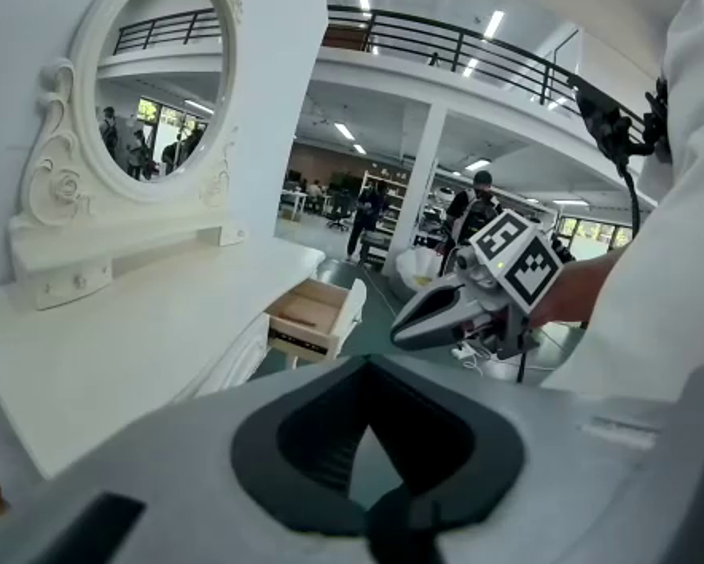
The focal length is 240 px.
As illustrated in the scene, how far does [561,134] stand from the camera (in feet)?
7.76

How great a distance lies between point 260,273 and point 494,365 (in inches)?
85.10

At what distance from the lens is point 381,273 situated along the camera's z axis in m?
3.63

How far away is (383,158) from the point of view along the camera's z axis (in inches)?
188.03

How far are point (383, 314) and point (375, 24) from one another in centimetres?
407.2

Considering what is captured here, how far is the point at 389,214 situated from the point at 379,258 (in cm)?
88.5

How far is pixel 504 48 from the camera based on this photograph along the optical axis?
2.15 meters

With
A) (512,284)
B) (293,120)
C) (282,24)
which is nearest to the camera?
(512,284)

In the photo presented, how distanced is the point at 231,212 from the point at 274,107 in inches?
21.56

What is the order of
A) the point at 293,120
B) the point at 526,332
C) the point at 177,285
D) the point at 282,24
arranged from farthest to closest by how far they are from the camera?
the point at 293,120, the point at 282,24, the point at 177,285, the point at 526,332

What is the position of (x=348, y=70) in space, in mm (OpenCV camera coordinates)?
(-71, -2890, 2553)

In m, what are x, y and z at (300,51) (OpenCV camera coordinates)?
(-0.284, -1.189, 0.902)

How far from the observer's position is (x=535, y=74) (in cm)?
222.2

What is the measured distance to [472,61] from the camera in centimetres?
237.1

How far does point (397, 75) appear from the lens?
2479 mm

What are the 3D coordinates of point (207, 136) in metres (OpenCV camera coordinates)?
(-0.495, -0.476, 0.649)

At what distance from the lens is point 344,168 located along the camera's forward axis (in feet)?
16.32

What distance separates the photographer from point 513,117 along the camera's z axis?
2418mm

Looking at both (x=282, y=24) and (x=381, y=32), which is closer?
(x=282, y=24)

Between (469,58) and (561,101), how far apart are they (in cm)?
163.5

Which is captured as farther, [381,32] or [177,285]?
[381,32]

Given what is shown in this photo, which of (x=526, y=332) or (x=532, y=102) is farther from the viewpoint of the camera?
(x=532, y=102)

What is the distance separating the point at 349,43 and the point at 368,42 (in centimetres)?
29.3
